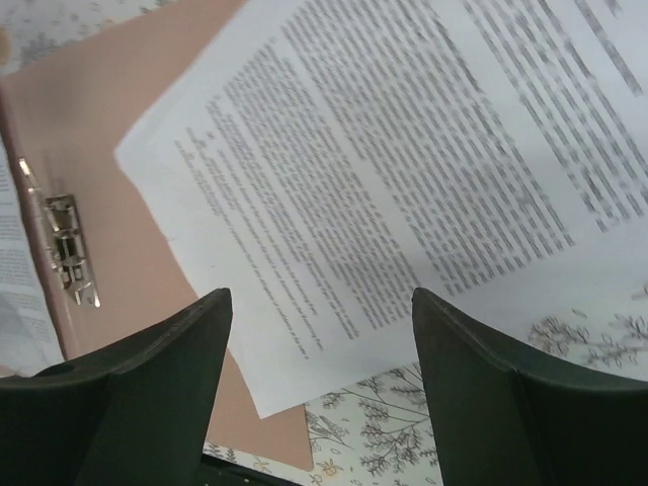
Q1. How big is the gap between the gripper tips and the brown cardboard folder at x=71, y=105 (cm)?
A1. The brown cardboard folder at x=71, y=105 is 27.5 cm away.

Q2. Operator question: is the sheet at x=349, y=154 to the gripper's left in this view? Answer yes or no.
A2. No.

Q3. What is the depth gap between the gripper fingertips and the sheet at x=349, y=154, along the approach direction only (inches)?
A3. About 3.4 in along the axis.

